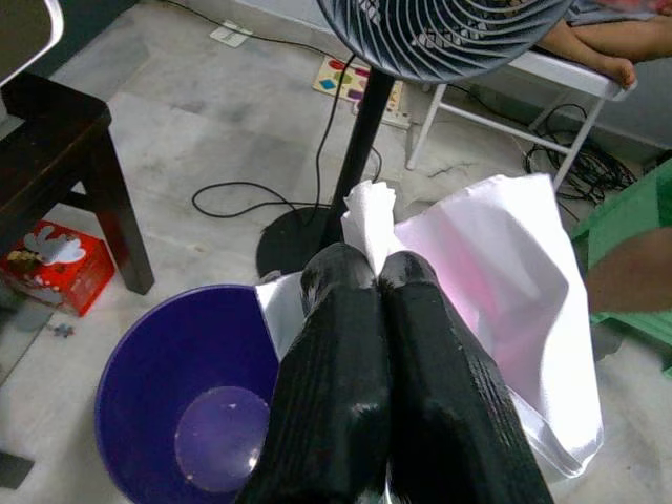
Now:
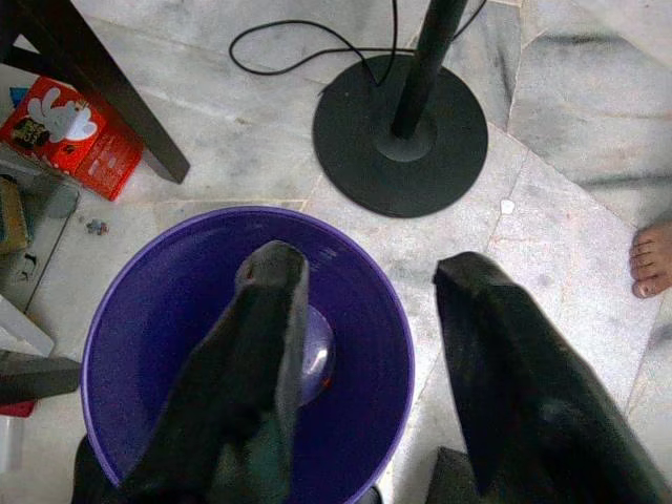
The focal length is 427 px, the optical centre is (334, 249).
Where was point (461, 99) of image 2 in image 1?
hidden
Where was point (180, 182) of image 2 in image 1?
[144, 293]
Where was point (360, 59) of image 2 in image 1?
[292, 209]
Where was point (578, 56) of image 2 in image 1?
hidden
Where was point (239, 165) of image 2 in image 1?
[196, 281]
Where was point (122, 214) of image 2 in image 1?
[90, 320]
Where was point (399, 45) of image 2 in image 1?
[321, 201]
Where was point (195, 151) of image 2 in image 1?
[160, 270]
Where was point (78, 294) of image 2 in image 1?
[35, 391]
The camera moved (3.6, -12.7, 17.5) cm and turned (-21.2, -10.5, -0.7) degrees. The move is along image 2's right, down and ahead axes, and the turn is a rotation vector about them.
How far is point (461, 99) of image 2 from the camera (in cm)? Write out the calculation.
Match in image 1: hidden, so can't triangulate
Depth by eye ≈ 72.1 cm
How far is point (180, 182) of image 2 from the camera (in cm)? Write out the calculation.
Match in image 1: (144, 293)
Lens distortion: small
With the camera's turn undone = (144, 293) rotated by (21.2, 10.5, 0.7) degrees = (228, 132)
Shift in y = 132 − 182 = -50 px
Pixels from centre = 132 − 249 = -117 px
Depth = (focal length × move down − pixels from centre × move ahead) ÷ shift = (427 × (-12.7) − (-117) × 17.5) ÷ (-50) = (-5422.9 − (-2047.5)) ÷ (-50) = -3375.4 ÷ (-50) = 67.5 cm
